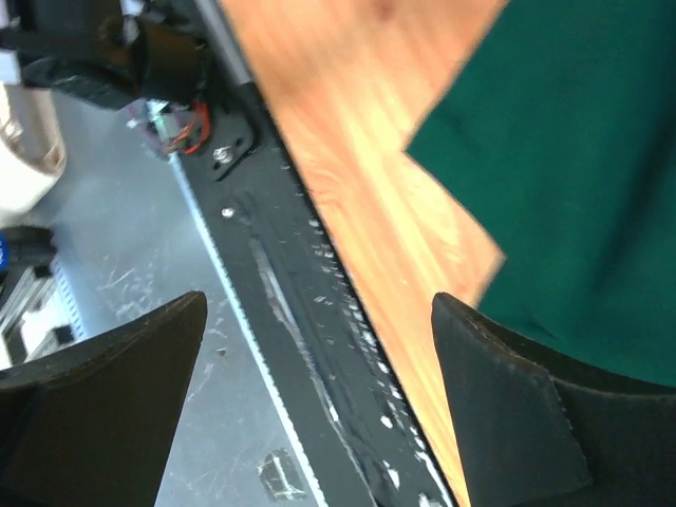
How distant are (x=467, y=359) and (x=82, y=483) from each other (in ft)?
0.304

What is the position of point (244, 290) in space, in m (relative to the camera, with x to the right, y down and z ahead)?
(-0.083, 0.037, 0.378)

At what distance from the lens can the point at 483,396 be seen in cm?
10.0

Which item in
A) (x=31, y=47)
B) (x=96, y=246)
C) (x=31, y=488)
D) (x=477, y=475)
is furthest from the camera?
(x=96, y=246)

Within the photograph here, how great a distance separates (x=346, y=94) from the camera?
0.290 meters

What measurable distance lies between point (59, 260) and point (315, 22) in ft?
1.792

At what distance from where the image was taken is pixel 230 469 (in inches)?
16.77

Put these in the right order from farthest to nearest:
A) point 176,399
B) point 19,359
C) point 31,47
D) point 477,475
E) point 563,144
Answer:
point 19,359
point 31,47
point 563,144
point 176,399
point 477,475

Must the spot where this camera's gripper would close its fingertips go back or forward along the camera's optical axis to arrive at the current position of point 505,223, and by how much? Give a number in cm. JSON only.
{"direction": "forward", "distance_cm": 8.7}

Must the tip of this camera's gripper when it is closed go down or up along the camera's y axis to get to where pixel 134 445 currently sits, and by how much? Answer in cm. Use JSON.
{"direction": "down", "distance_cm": 2.7}

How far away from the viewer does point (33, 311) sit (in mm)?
701

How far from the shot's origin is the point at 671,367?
0.198 m

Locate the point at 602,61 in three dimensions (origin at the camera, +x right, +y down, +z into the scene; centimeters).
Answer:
(13.1, -9.3, 19.9)

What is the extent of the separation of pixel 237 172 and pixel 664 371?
1.064ft

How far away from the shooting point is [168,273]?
1.467ft

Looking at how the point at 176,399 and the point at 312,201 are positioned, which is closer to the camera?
the point at 176,399

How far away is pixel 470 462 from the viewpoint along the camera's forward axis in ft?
0.357

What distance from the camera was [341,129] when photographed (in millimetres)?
296

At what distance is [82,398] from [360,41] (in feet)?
0.889

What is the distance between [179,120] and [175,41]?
9.0 centimetres

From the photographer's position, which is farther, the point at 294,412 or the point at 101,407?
the point at 294,412

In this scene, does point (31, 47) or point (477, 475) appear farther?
point (31, 47)

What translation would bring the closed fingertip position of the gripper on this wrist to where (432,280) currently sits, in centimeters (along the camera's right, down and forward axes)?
(7.0, 0.0, 12.0)

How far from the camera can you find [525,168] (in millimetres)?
226

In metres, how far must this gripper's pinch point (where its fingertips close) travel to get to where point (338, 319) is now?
0.174

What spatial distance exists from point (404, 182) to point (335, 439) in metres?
0.216

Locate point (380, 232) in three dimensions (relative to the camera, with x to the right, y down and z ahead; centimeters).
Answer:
(3.2, -1.3, 28.8)
